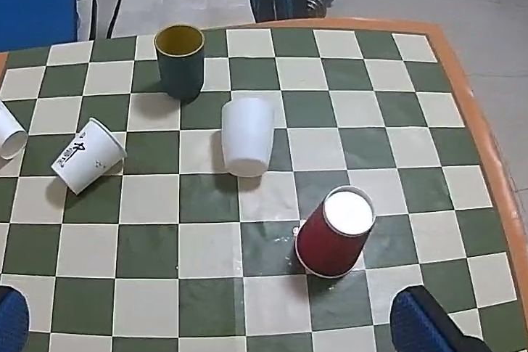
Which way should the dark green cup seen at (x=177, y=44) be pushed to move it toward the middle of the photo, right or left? right
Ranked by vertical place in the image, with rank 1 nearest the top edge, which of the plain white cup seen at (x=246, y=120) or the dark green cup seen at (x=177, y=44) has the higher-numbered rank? the plain white cup
